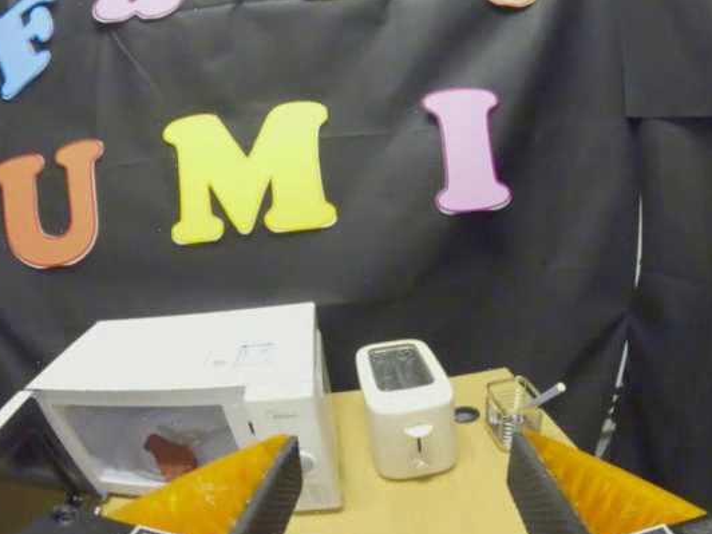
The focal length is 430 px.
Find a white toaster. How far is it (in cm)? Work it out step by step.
Position in the image: (404, 408)
Edges: (366, 416), (453, 401)
Apparent span = √((453 - 366)² + (416 - 401)²) = 88 px
Actual span ≈ 12.1 cm
Depth = focal length · actual span / apparent span = 430 · 12.1 / 88 = 59.1 cm
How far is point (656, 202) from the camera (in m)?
0.91
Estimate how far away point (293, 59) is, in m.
0.80
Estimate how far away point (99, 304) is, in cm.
80.0
